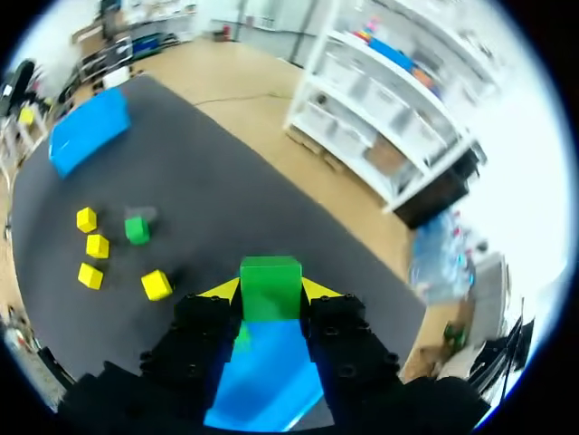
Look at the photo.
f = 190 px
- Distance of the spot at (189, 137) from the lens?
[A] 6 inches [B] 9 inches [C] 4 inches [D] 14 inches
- [D]
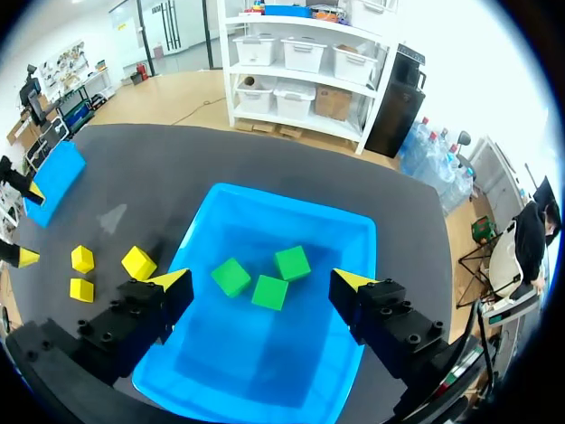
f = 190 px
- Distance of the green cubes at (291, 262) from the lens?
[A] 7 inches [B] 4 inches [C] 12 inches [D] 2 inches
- [A]
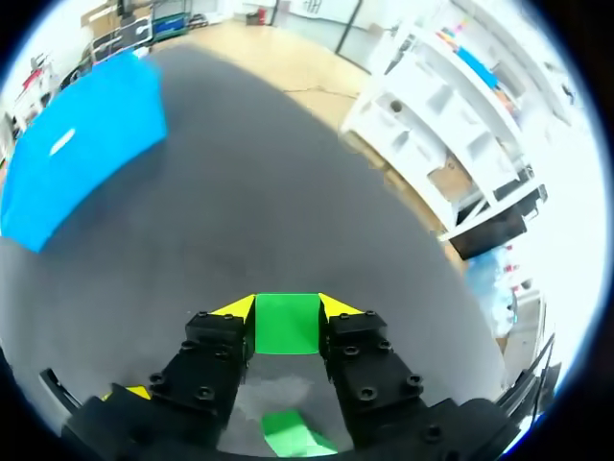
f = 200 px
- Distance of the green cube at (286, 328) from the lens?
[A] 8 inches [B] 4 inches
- [B]
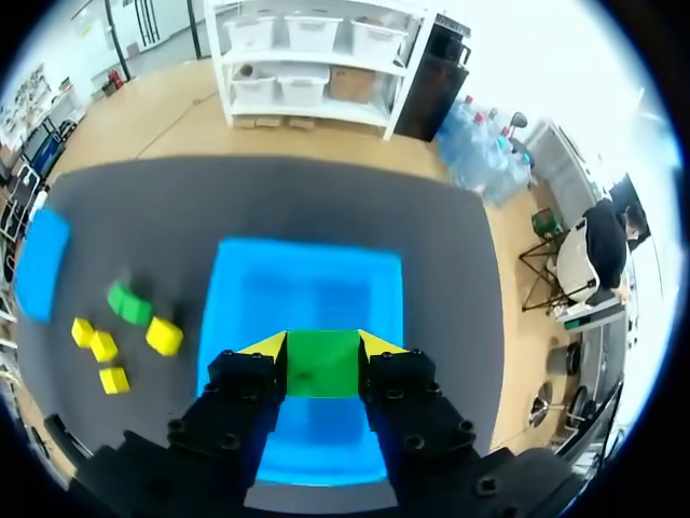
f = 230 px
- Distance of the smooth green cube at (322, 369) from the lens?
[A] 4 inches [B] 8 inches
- [A]
